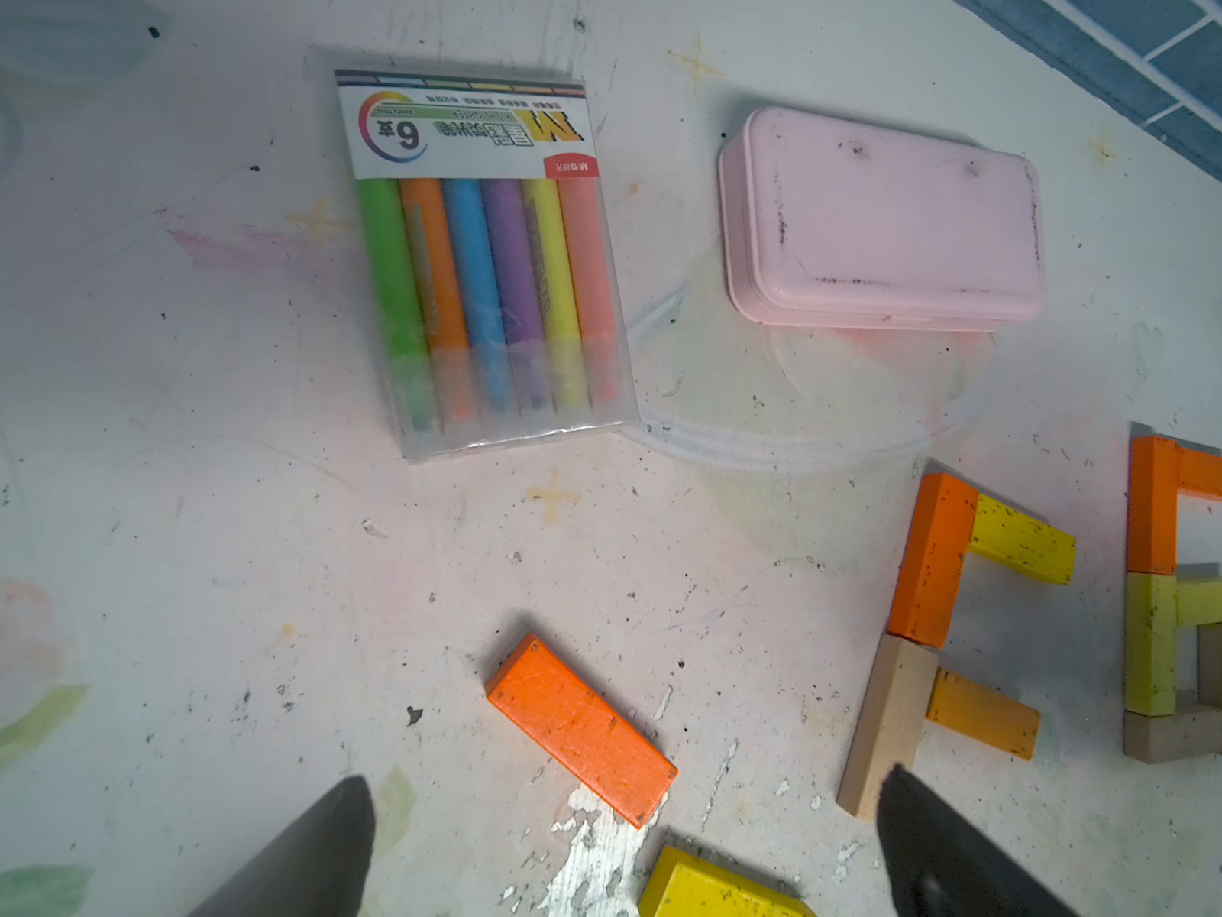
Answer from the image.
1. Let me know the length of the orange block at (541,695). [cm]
Roughly 9.1cm
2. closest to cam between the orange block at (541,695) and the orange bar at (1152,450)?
The orange block
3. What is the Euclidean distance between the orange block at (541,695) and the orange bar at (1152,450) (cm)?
Roughly 43.7cm
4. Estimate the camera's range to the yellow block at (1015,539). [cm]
Roughly 30.3cm
